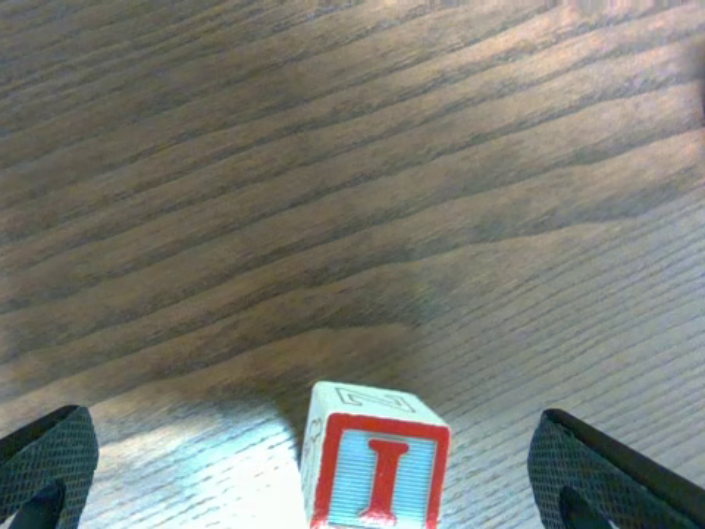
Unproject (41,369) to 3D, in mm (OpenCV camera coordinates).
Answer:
(-87, 30, 126)

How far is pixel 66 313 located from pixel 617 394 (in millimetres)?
167

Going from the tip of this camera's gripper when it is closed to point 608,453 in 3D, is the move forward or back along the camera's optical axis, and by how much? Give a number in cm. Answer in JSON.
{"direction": "back", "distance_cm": 1.7}

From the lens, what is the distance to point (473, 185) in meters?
0.149

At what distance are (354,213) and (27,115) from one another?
0.322 feet

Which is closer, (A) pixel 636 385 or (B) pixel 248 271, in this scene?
(B) pixel 248 271

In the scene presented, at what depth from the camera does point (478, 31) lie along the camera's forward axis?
0.494 feet

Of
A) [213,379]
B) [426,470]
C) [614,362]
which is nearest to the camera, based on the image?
[426,470]

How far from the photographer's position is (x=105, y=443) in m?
0.129

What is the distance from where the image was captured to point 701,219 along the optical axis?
16.2cm

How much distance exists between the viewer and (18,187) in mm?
126

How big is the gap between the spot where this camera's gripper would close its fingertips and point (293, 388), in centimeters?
4.4

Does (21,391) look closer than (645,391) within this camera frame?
Yes

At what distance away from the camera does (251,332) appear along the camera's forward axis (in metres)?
0.136

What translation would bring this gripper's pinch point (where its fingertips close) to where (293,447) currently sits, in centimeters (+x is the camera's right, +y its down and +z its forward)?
(-0.8, 1.9, 4.3)

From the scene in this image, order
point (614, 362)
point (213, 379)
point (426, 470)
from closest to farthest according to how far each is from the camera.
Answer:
point (426, 470), point (213, 379), point (614, 362)

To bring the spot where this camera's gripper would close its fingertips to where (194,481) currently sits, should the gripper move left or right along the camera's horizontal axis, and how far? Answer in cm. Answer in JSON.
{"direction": "left", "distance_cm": 3.5}

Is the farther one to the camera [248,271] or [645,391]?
[645,391]

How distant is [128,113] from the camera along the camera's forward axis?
0.132 m

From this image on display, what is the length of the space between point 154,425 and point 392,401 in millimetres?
68

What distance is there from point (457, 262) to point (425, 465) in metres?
0.061

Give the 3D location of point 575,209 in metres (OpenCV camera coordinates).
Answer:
(0.069, -0.017, 0.154)

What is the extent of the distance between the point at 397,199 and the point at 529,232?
43 millimetres

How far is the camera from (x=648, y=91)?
0.524 ft

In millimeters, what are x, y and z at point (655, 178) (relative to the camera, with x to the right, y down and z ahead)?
(96, -27, 159)

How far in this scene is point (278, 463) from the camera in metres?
0.136

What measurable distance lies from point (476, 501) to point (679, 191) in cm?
11.7
